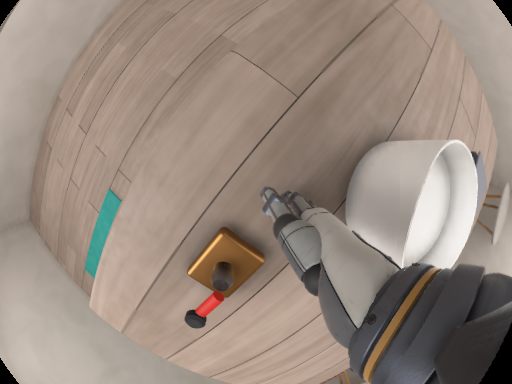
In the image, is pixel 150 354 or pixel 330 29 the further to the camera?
pixel 150 354

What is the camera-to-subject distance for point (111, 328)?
1113mm

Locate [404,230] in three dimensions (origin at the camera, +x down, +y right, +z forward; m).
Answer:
(0.037, 0.141, 0.132)

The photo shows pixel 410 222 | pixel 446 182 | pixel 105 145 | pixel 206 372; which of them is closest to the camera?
pixel 410 222

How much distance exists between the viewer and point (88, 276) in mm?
1134

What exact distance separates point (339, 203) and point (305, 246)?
186 mm

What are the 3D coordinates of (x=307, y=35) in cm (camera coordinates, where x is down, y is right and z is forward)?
(-24.2, 7.9, 20.3)

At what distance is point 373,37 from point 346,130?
0.21 m

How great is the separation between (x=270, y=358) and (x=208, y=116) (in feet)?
1.78

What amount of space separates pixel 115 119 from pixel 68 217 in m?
1.03

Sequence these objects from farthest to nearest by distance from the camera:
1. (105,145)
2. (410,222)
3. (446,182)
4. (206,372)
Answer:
(105,145) > (206,372) > (446,182) > (410,222)

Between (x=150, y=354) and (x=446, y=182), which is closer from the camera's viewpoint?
(x=446, y=182)

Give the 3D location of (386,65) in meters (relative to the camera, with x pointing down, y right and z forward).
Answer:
(-0.225, 0.232, 0.213)

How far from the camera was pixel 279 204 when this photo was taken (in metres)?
0.15

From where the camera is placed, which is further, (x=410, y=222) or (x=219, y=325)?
(x=219, y=325)

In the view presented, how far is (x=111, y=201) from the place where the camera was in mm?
999

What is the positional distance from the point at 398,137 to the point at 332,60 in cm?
16.8

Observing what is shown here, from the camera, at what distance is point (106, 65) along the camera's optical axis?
0.81 meters

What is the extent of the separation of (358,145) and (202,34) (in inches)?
47.72

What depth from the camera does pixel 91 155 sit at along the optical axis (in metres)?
0.94

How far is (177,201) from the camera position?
0.803ft

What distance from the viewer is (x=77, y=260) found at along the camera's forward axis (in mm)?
1099

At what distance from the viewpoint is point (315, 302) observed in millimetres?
292
